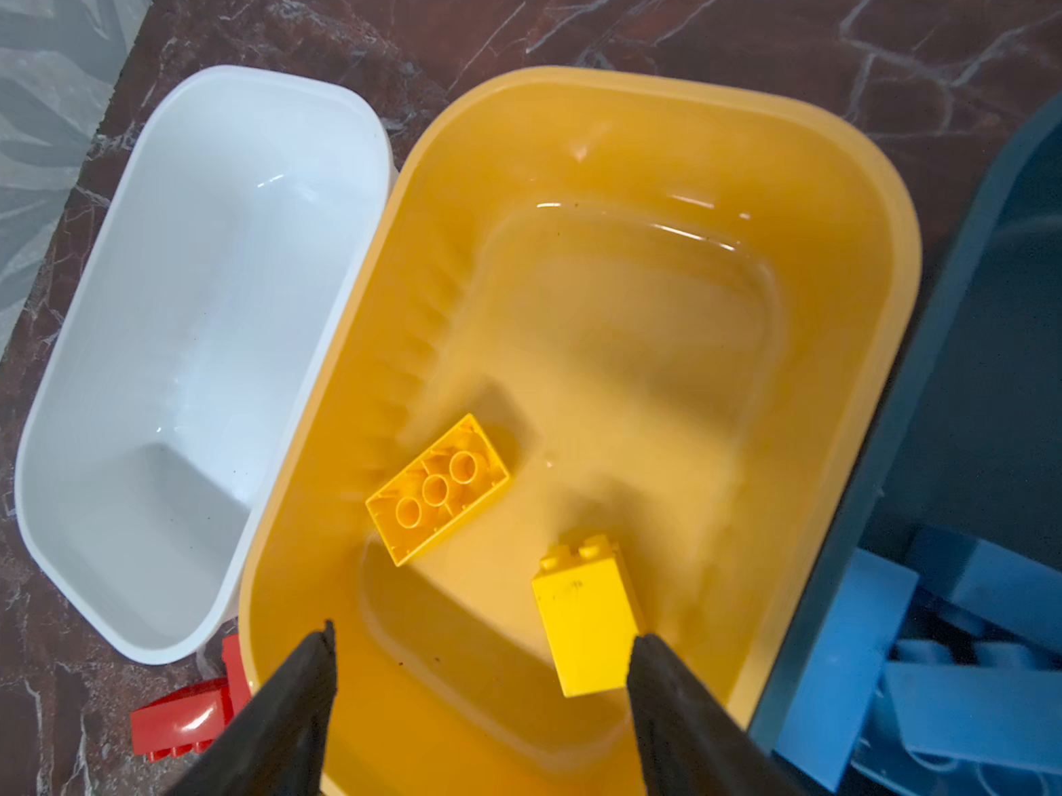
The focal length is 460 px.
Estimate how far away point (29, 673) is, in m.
0.313
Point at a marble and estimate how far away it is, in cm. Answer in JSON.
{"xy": [6, 695], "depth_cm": 31.9}
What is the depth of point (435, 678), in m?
0.207
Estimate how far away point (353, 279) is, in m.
0.178
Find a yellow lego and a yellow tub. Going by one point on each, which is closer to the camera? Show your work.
Yellow lego: at (581, 582), depth ≈ 16.4 cm
Yellow tub: at (639, 282), depth ≈ 20.0 cm
Depths: 16.4 < 20.0
Answer: yellow lego
